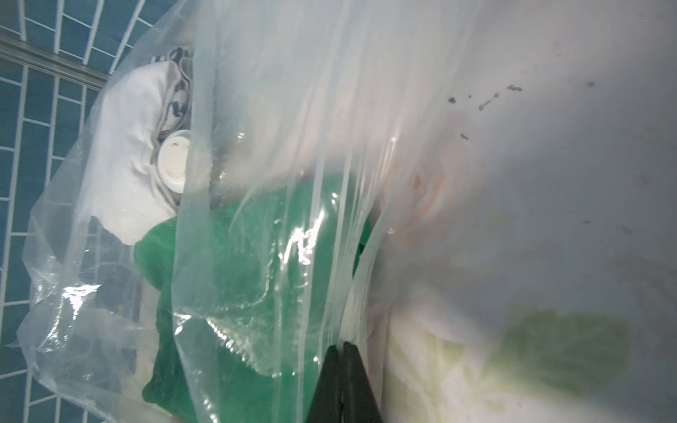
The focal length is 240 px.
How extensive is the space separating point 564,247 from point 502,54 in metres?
0.084

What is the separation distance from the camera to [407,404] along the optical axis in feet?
0.411

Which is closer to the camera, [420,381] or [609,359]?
[609,359]

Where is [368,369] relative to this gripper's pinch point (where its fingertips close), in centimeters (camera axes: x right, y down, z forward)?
(1.6, 3.2, 4.1)

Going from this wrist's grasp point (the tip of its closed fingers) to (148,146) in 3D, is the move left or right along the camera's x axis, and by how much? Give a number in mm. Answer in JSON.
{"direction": "left", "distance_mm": 179}

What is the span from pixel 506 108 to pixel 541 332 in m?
0.090

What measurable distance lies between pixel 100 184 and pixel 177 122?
0.115 metres

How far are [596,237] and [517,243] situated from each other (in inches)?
0.95

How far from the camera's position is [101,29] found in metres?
0.431

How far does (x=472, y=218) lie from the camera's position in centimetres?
11.3

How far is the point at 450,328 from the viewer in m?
0.115

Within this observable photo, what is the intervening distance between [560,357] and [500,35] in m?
0.132

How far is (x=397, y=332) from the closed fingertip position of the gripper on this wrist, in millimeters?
49

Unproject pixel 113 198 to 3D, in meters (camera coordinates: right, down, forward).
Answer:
(-0.232, -0.017, 0.244)

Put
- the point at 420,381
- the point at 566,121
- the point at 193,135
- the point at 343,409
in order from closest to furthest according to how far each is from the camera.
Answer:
the point at 343,409, the point at 566,121, the point at 420,381, the point at 193,135

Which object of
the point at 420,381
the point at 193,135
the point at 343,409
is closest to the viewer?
the point at 343,409

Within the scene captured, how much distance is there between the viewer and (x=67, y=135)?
520 mm

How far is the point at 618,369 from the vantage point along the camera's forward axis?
8.2 centimetres

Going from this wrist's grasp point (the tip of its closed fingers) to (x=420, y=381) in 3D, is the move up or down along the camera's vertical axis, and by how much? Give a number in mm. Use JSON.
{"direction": "down", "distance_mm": 29}

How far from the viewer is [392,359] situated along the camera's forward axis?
13.2 centimetres

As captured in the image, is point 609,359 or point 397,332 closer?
point 609,359

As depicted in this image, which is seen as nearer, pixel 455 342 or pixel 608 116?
pixel 608 116

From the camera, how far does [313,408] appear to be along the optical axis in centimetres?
6.4

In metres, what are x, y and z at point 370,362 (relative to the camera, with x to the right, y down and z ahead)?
(0.018, 0.080, 0.139)

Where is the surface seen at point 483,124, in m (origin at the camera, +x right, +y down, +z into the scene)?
(0.069, -0.040, 0.113)

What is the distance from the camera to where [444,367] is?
0.116m

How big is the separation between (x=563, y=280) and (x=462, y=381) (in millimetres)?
60
